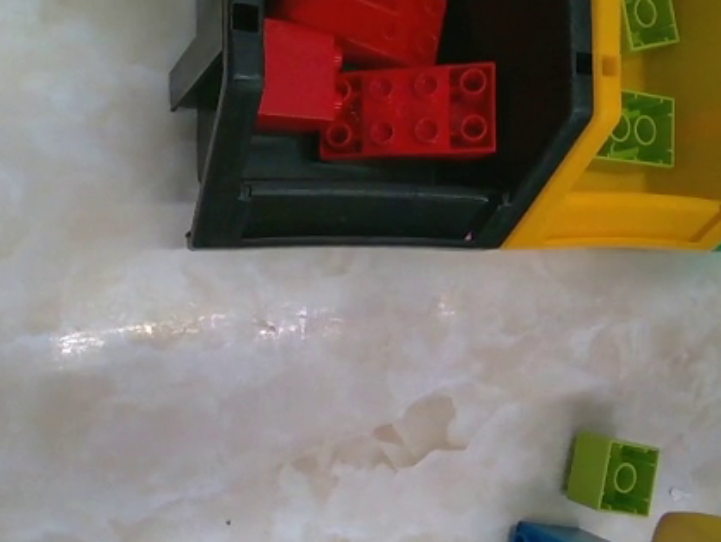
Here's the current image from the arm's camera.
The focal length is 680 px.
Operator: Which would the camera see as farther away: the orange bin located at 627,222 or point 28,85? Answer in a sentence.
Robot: It would be the orange bin located at 627,222.
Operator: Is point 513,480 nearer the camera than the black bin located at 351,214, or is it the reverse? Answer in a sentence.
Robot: It looks like the black bin located at 351,214 is nearer.
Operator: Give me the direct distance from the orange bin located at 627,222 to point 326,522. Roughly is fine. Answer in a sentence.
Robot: I'd say 17 cm.
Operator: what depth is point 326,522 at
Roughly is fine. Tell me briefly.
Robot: Estimated at 26 cm.
